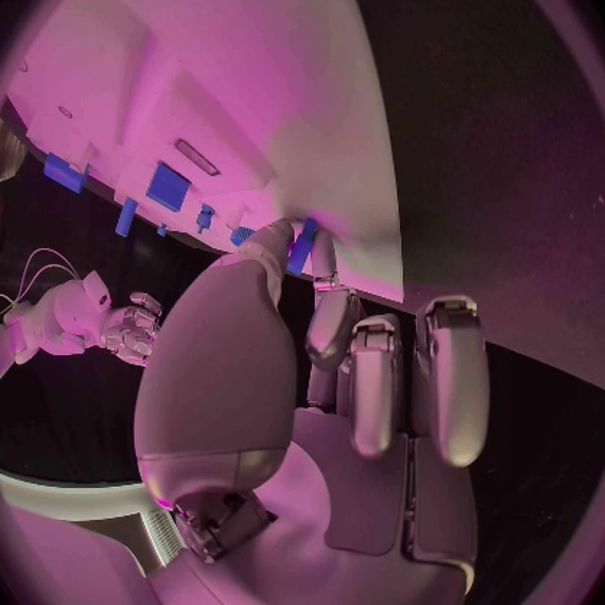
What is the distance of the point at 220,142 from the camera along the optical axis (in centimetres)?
6.0

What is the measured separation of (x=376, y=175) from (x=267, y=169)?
0.047m

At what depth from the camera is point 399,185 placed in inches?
2.57

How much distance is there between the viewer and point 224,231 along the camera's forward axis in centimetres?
22.3

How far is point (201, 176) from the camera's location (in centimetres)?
9.0

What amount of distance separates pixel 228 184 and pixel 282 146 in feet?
0.121

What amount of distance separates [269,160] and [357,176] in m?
0.039

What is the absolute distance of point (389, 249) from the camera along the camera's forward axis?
4.35 inches

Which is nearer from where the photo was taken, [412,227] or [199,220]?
[412,227]

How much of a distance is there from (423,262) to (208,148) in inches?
4.96

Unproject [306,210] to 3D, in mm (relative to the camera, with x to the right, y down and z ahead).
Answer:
(2, -43, 106)

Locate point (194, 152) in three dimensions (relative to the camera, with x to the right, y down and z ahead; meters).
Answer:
(-0.048, -0.054, 0.069)

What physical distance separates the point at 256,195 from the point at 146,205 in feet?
0.560

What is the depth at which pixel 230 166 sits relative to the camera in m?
0.074

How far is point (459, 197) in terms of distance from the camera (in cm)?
5.4

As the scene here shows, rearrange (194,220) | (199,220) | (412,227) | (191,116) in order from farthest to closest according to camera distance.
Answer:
(194,220) > (199,220) > (412,227) > (191,116)

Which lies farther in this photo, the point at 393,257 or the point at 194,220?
the point at 194,220

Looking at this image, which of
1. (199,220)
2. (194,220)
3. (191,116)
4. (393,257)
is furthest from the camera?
(194,220)

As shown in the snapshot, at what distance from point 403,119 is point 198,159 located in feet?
0.279

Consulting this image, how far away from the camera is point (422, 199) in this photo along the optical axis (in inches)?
2.61

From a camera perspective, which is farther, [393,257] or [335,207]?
[393,257]

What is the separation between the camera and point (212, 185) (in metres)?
0.095

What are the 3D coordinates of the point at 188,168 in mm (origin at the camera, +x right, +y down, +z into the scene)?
(-61, -57, 84)
